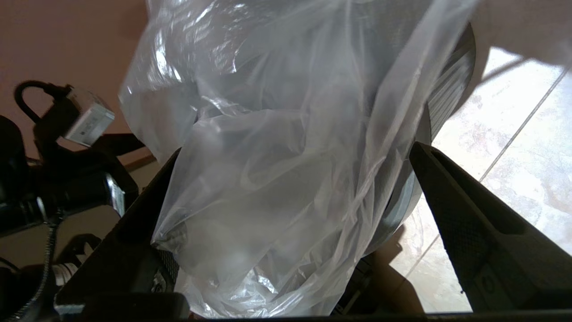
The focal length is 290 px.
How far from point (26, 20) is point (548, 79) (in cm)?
69.9

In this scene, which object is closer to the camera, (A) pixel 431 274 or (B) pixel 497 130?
(B) pixel 497 130

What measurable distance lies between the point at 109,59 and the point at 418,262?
694 mm

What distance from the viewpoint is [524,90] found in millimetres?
316

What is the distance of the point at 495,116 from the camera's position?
1.144 ft

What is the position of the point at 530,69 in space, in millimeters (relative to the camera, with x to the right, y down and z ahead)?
(261, -98, 305)

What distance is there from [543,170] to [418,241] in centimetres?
22.5

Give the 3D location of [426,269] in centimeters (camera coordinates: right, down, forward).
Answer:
(25.2, 19.6, 51.7)

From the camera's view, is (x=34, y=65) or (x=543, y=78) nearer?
(x=543, y=78)

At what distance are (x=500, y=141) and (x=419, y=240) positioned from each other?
0.726 ft

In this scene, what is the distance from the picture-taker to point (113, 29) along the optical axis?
1.711 feet

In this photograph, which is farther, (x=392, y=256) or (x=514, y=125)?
(x=392, y=256)

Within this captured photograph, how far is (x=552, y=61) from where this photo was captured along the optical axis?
11.48 inches

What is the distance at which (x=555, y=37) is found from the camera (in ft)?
0.926

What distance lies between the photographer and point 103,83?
562mm

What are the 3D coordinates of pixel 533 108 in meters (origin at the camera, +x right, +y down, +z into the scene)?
(0.275, -0.059, 0.318)

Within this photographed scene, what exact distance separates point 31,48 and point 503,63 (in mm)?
671

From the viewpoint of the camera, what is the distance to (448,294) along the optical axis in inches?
20.00

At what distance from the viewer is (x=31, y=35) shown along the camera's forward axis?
1.471 feet

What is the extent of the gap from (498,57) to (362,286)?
1.448 ft

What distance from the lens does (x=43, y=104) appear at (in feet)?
1.700
